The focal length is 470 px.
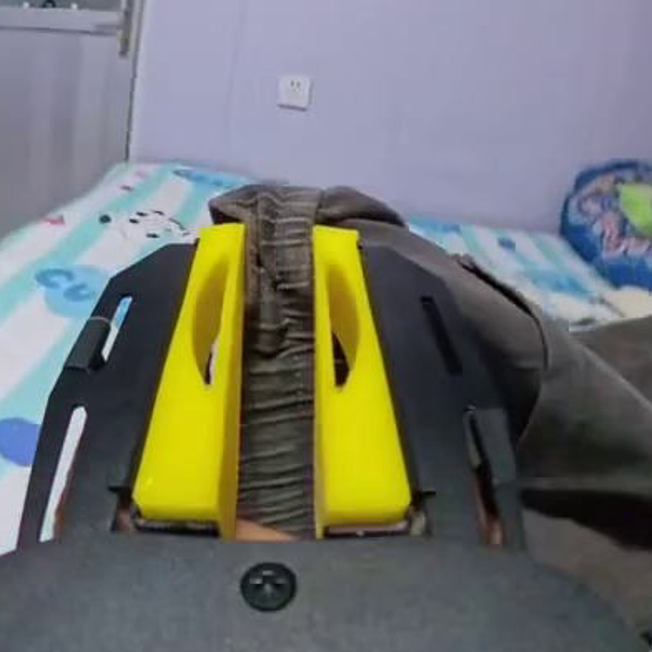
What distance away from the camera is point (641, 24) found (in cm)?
145.7

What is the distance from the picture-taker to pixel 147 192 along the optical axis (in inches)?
54.26

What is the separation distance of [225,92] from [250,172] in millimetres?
329

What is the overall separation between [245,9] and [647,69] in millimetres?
1742

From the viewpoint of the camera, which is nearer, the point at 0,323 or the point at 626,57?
the point at 0,323

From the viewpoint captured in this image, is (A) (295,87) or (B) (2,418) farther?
(A) (295,87)

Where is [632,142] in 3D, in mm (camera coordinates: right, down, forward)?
(1387, -731, 1714)

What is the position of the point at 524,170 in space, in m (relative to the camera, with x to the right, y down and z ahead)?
(0.840, -0.609, 1.771)

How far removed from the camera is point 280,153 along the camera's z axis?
1714 millimetres

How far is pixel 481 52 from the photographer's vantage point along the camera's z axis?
1531 millimetres

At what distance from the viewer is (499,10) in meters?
1.449

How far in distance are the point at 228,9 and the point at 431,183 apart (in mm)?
1053

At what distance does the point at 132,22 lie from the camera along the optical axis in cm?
145.1

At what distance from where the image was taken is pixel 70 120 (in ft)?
5.417

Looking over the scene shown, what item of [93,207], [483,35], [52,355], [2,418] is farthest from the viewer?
[483,35]

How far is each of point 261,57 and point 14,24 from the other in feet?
3.771

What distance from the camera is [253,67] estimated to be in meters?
1.544

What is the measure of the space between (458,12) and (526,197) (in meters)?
0.807

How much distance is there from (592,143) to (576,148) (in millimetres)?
88

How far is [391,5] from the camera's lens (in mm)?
1438

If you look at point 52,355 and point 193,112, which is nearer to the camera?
point 52,355

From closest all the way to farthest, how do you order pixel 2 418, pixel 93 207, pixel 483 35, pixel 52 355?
1. pixel 2 418
2. pixel 52 355
3. pixel 93 207
4. pixel 483 35

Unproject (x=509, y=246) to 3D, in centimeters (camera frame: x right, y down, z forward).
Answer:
(66.6, -26.2, 160.0)
